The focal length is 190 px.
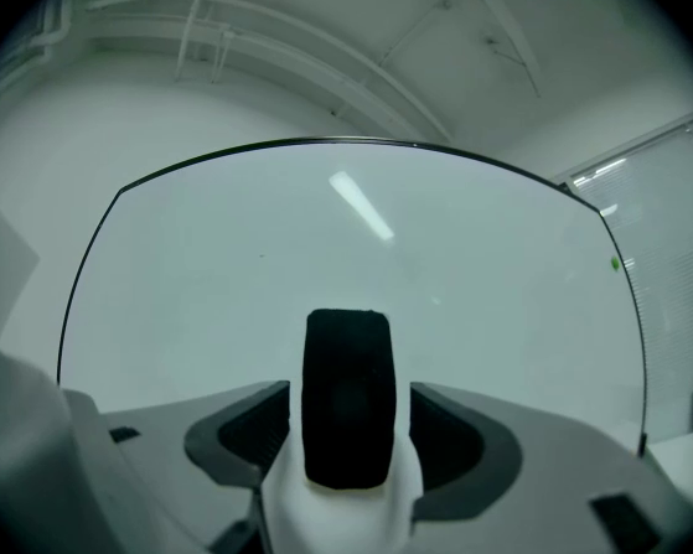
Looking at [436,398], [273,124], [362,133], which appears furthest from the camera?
[362,133]

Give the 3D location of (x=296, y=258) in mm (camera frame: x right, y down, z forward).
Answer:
(-45, -17, 165)

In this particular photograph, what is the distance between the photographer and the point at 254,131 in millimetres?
940

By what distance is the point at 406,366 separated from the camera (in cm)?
12.9

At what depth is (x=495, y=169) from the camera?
0.788 feet

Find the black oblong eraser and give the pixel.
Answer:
(346, 383)

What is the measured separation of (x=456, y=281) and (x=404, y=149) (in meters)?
0.21

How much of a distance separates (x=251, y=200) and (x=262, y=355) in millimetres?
170

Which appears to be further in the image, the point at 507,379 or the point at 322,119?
the point at 322,119

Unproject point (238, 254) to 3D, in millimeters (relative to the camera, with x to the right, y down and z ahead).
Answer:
(-104, -22, 167)

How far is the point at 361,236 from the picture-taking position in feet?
0.57

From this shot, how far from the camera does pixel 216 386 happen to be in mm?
119

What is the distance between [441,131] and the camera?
156.8 centimetres

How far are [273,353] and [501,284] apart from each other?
0.22m

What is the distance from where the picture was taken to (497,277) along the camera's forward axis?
0.526ft

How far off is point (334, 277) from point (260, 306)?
0.07 metres

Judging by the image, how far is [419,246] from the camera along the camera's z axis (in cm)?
17.2

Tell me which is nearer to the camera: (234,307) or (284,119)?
(234,307)
